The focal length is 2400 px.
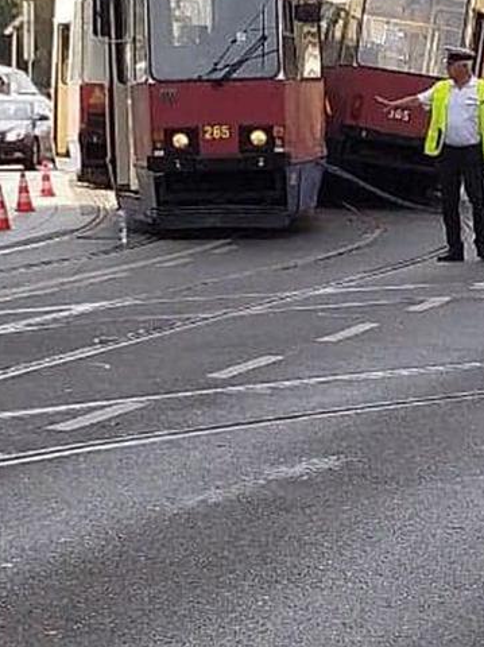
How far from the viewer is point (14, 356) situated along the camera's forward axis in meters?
15.3

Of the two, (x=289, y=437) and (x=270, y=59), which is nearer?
(x=289, y=437)

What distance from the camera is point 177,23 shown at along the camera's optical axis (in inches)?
1012

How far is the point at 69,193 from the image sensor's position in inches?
1513

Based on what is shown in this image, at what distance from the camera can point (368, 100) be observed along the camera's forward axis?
32402 mm

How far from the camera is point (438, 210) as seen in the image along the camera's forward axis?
3227 centimetres

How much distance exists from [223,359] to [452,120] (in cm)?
779

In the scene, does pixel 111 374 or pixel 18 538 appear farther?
pixel 111 374

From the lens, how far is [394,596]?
8.21 meters

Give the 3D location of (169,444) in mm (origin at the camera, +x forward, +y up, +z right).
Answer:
(11602, -584, -352)

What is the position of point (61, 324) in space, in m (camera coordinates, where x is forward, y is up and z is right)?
(17.36, -0.01, -1.31)

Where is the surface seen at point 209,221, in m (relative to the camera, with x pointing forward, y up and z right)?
(26.14, 1.11, -0.35)

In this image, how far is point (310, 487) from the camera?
10.4 m

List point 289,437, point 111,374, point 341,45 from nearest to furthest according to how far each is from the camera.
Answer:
point 289,437
point 111,374
point 341,45

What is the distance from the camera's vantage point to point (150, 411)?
12.8 metres

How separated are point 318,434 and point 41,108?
134ft

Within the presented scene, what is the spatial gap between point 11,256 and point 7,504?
586 inches

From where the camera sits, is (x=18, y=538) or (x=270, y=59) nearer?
(x=18, y=538)

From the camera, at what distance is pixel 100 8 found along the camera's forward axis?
2744cm

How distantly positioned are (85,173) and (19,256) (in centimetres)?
1082

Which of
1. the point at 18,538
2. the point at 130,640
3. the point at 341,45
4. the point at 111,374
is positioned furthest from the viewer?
the point at 341,45

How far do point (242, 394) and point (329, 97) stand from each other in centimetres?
1982

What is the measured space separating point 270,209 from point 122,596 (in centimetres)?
1801
